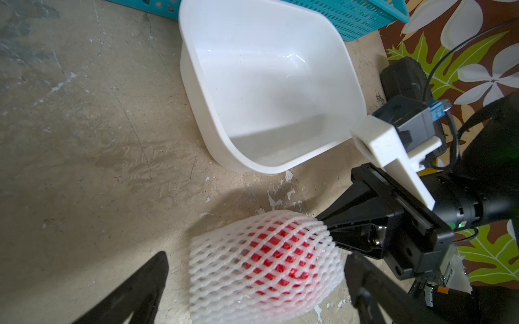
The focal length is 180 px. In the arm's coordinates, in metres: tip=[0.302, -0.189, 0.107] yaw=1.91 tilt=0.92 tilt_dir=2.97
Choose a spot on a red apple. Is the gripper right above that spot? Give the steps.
Red apple: pixel (281, 252)
Spot straight below the gripper: (210, 246)
Gap right in the image ≈ 0.043 m
Gap up in the image ≈ -0.004 m
Image right, in the arm's axes = (cos(yaw), sin(yaw)) = (cos(1.91), sin(1.91)) = (-0.333, 0.943)
Image up, in the arm's axes = (-sin(yaw), cos(yaw)) = (-0.943, -0.333)
Move = gap right × image right + gap up × image up = 0.043 × (-0.333, 0.943) + (-0.004) × (-0.943, -0.333) = (-0.011, 0.042) m
Target = tip + move = (0.302, -0.189) + (-0.011, 0.042) = (0.291, -0.147) m
Distance to move = √((-0.011)² + 0.042²) = 0.043 m
Lined up (within 0.02 m)? 0.043 ≥ 0.02, so no
